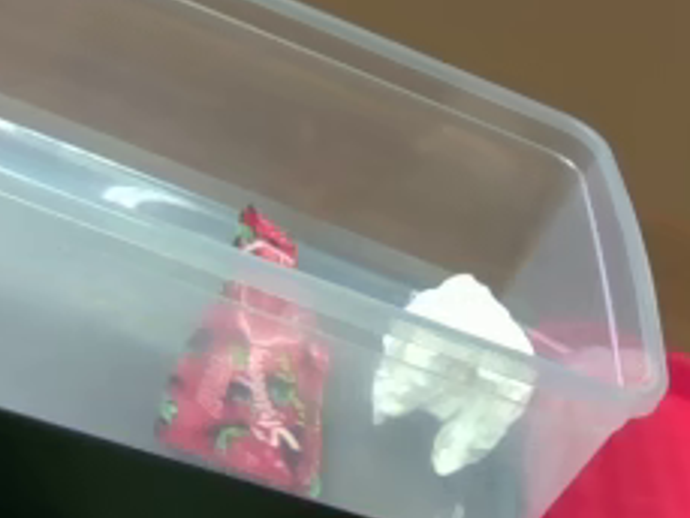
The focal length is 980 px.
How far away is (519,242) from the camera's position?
42.6 centimetres

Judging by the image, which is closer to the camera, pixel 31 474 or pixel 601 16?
pixel 31 474

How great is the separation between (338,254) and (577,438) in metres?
0.198

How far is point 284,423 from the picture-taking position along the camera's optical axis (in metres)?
0.272

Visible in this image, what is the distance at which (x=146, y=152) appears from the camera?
439mm

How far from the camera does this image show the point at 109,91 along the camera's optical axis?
0.425 metres

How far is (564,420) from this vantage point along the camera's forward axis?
26.1cm

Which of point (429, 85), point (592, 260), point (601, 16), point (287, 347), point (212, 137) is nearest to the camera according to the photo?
point (287, 347)

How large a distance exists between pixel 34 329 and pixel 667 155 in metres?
0.458

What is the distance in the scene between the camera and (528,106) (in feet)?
1.307

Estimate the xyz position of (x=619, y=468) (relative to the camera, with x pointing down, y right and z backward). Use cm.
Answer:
(8.5, 11.2, -39.2)

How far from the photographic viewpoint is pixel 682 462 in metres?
0.411

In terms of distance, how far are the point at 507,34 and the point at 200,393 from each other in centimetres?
38.3

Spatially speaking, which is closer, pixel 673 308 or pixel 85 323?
pixel 85 323

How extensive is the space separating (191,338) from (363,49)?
0.573 feet

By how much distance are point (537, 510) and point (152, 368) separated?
0.384ft

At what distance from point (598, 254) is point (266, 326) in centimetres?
13.8

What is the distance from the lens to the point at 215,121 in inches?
16.75

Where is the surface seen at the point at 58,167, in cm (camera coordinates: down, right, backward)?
(-3.9, -11.8, -42.2)

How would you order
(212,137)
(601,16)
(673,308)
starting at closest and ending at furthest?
1. (212,137)
2. (673,308)
3. (601,16)

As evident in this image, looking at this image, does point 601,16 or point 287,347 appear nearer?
point 287,347

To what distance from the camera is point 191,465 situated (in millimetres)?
268

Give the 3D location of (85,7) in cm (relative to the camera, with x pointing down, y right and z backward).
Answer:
(-10.2, -10.4, -40.5)
